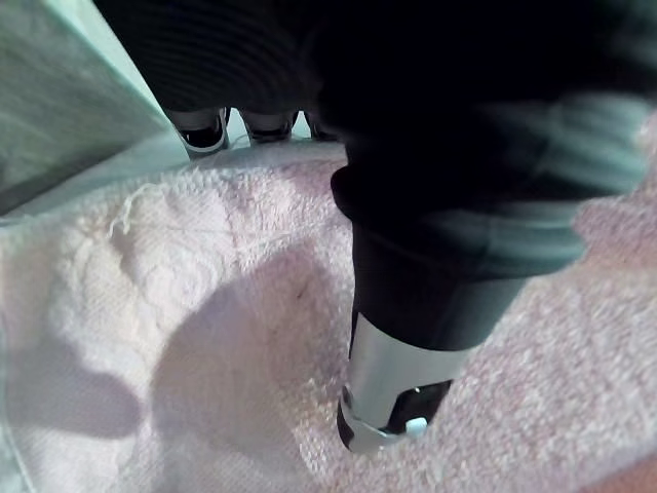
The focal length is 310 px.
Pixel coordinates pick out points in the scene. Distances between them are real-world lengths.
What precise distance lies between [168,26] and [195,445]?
14.4 centimetres

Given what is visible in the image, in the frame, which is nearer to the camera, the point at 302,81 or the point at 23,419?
the point at 302,81

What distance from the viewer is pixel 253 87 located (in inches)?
3.08

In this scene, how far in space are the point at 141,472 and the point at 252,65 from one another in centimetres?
15.1

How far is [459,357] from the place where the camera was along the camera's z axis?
0.214ft

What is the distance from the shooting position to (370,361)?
6.9 centimetres

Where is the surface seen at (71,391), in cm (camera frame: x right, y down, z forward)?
(-11.0, 5.6, 12.8)

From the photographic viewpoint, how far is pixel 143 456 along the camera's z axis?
0.414 ft

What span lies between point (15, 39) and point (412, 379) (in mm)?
170

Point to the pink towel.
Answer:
(206, 309)

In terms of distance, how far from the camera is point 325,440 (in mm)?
111

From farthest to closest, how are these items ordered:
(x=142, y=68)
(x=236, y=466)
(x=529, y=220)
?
(x=236, y=466) → (x=142, y=68) → (x=529, y=220)

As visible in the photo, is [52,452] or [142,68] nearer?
[142,68]

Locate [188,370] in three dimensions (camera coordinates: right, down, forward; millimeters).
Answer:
(-59, 45, 123)

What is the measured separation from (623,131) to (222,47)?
2.99 inches

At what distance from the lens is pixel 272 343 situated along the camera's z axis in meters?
0.115

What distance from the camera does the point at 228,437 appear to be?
0.126m

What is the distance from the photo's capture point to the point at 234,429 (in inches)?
4.93
